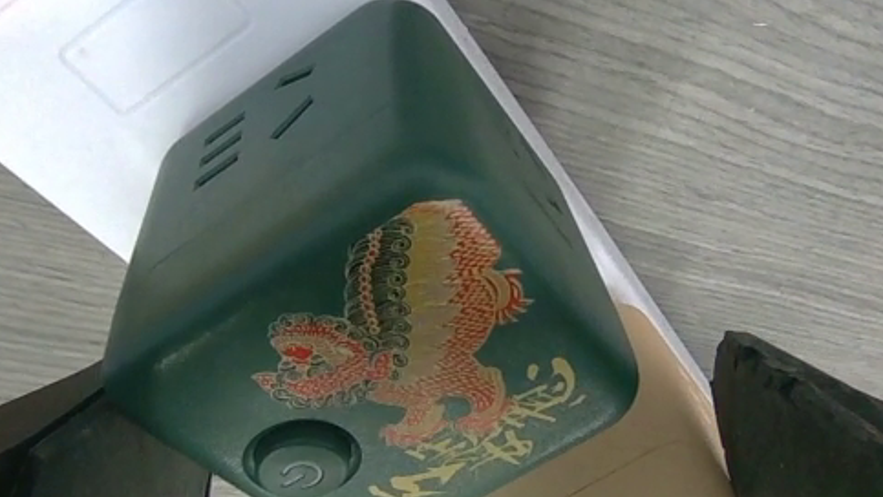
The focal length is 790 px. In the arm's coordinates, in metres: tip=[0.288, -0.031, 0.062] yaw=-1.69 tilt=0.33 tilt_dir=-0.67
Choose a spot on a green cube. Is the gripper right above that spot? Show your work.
Green cube: pixel (370, 351)
Where the gripper would land: (440, 199)
Gap right in the image ≈ -0.019 m
Gap up in the image ≈ 0.034 m, after correcting for the viewing angle (in raw pixels, the point is below the landing spot)
Image right, in the arm's axes = (cos(yaw), sin(yaw)) = (cos(-1.69), sin(-1.69)) = (-0.119, -0.993)
Image up, in the arm's axes = (-sin(yaw), cos(yaw)) = (0.993, -0.119)
Move = gap right × image right + gap up × image up = -0.019 × (-0.119, -0.993) + 0.034 × (0.993, -0.119) = (0.036, 0.015) m
Goal = tip + move = (0.288, -0.031) + (0.036, 0.015) = (0.324, -0.016) m
Length of the move = √(0.036² + 0.015²) = 0.039 m
Lined up (within 0.02 m)? 0.039 ≥ 0.02, so no
